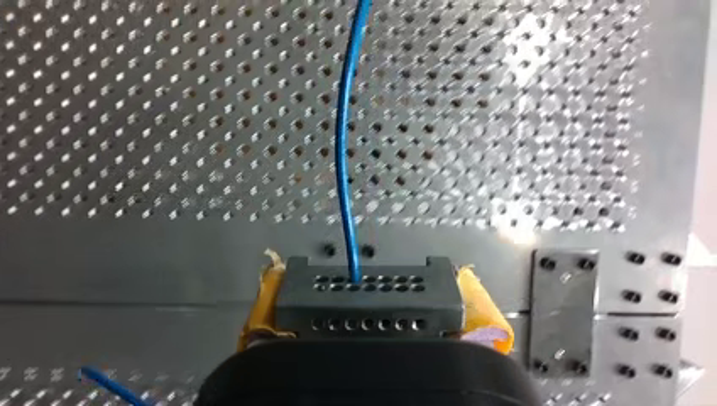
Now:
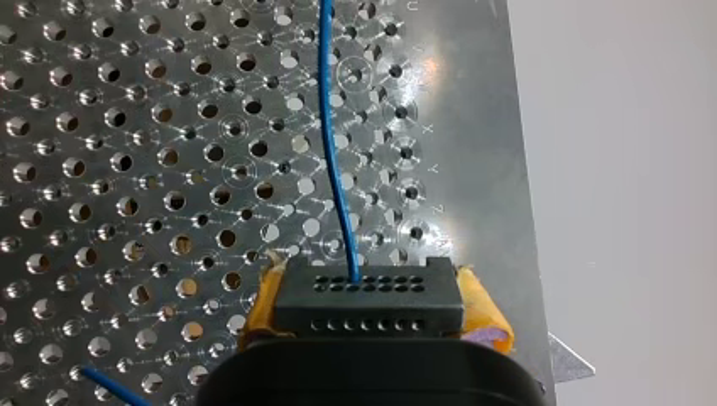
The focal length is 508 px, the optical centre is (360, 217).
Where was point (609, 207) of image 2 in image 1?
out of view
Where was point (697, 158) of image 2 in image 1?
out of view
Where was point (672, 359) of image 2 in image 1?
out of view
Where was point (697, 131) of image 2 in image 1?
out of view
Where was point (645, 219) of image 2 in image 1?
out of view
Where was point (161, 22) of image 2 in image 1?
out of view
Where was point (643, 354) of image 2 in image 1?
out of view
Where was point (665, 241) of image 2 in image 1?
out of view
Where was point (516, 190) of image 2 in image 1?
[690, 131]
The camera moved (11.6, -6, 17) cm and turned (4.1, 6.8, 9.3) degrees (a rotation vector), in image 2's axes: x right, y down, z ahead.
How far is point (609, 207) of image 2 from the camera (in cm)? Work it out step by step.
Match in image 1: out of view, so can't triangulate
Depth by eye ≈ 27.8 cm
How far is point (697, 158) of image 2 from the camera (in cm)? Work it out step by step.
Match in image 1: out of view, so can't triangulate
Depth by eye ≈ 28.4 cm
